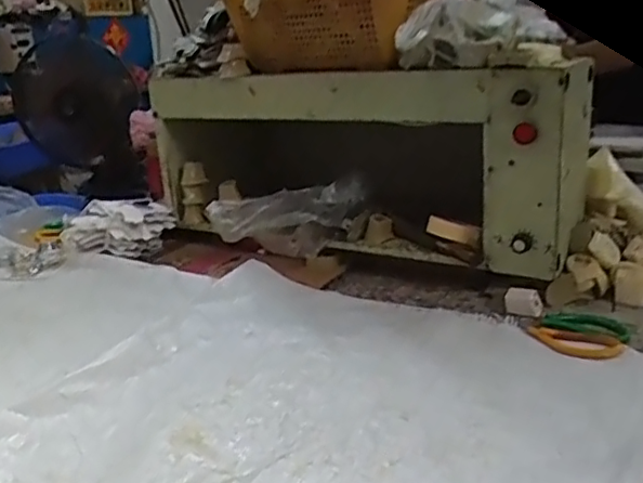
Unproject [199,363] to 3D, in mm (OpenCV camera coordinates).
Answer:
(-149, 149, 781)

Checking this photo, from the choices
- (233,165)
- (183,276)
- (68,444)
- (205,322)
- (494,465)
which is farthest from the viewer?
(233,165)

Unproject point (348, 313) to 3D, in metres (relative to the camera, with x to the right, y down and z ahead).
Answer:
(0.038, 0.102, 0.908)

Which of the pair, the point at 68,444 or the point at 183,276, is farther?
the point at 183,276

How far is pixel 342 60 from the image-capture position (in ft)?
3.19

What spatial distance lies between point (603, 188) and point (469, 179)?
262mm

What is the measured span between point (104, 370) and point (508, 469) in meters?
0.46

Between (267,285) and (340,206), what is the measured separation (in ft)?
0.57

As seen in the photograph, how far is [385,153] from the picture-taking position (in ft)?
3.43

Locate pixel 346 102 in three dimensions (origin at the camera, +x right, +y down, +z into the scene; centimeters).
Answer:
(3.8, -20.8, 95.7)

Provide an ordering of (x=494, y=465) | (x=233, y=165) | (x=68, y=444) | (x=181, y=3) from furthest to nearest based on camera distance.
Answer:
1. (x=181, y=3)
2. (x=233, y=165)
3. (x=68, y=444)
4. (x=494, y=465)

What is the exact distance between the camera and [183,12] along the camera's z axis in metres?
1.41

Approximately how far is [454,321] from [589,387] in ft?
0.71

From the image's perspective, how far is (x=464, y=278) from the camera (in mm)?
961

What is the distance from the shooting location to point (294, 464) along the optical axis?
0.60 metres

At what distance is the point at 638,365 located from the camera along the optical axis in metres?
0.74

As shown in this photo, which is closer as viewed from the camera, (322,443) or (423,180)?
(322,443)

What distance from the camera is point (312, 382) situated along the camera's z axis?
2.392 ft

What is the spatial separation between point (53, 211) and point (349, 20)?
1.00 meters

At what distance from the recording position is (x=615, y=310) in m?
0.89

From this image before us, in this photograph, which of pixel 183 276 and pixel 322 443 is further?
pixel 183 276

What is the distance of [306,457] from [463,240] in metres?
0.45

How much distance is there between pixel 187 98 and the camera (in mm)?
1111
